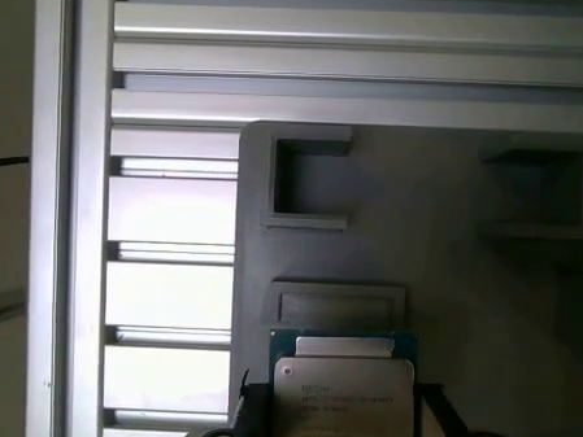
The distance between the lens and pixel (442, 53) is 0.237 metres.
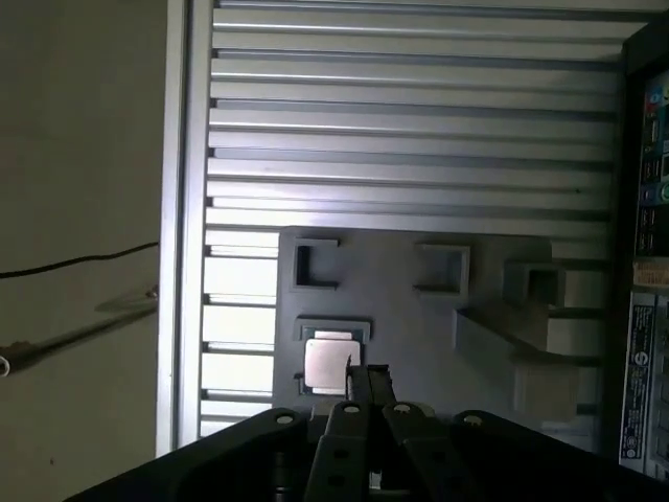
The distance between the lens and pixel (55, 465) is 1.203 metres.
